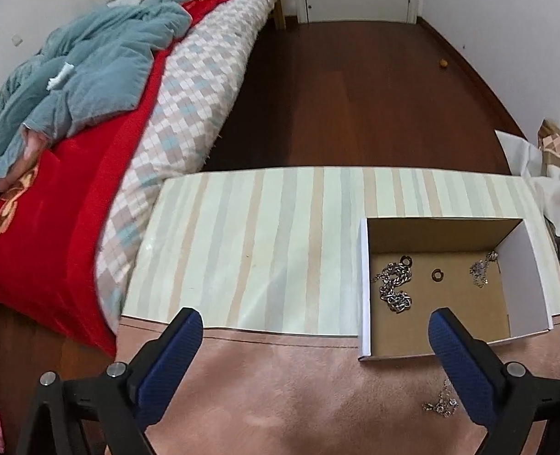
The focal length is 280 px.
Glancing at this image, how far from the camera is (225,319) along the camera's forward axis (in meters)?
0.29

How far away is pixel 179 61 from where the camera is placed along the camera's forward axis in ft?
1.86

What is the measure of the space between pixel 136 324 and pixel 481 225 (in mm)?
403

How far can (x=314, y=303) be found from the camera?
0.923ft

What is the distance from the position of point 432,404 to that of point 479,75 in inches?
62.27

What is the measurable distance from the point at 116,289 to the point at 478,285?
440 millimetres

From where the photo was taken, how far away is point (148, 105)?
18.78 inches

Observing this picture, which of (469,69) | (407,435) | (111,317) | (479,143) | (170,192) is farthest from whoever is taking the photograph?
(469,69)

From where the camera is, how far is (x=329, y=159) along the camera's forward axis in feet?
3.22

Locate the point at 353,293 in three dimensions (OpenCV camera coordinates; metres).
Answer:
(0.076, 0.069, 0.279)

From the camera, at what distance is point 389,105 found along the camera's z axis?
3.602ft

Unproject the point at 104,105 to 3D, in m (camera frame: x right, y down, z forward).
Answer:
(-0.364, -0.243, 0.451)

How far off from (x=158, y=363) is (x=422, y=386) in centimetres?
25.1

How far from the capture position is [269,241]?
1.073ft

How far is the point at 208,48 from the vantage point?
2.007 feet

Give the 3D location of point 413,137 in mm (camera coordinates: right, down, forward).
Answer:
(518, -361, 982)

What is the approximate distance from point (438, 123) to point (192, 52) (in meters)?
0.99

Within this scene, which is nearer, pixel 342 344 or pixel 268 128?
pixel 342 344

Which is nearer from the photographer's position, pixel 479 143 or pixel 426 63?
pixel 479 143

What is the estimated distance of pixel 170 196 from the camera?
1.290 feet

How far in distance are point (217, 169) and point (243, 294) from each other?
0.83 meters

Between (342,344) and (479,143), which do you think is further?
(479,143)

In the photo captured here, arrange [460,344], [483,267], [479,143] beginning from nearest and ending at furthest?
[460,344]
[483,267]
[479,143]
